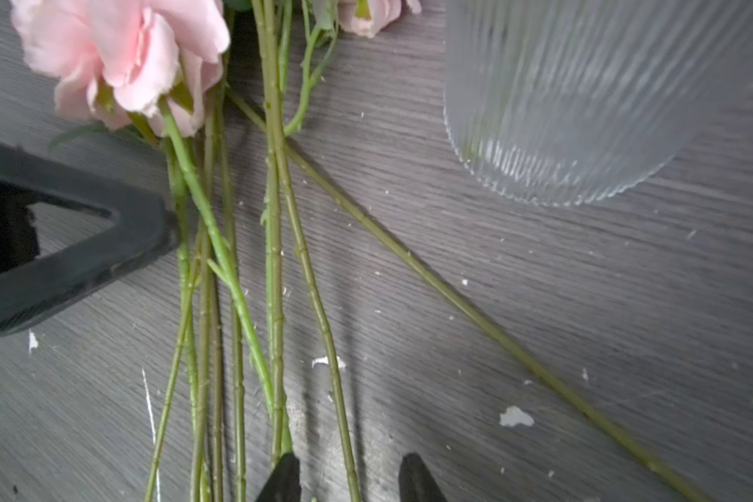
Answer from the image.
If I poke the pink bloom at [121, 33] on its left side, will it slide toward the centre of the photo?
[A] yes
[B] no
A
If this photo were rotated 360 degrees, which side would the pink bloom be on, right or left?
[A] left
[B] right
A
